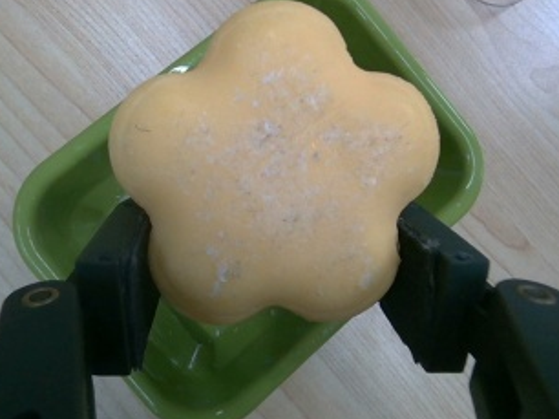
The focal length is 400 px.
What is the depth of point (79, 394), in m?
0.049
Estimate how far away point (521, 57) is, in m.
0.168
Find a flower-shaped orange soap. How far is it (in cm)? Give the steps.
Location: (273, 145)
Edge pixels: (152, 274), (405, 82)
Size in the image = √((405 - 152)² + (274 - 82)²) = 318 px
True size ≈ 6.0 cm
Distance = focal length × true size / size in the image = 400 × 6.0 / 318 = 7.5 cm
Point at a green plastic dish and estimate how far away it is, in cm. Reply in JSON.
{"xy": [231, 370], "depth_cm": 11.9}
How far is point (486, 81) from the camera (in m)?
0.166
